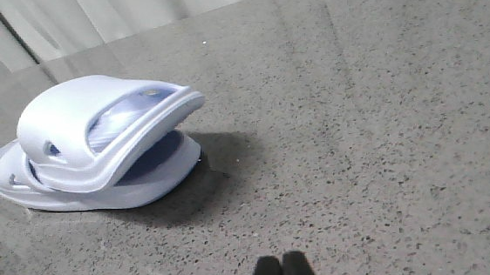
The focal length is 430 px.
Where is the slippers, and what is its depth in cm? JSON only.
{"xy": [105, 149], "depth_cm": 25.3}
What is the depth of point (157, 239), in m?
0.291
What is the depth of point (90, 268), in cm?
29.8
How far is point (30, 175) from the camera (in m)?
0.344
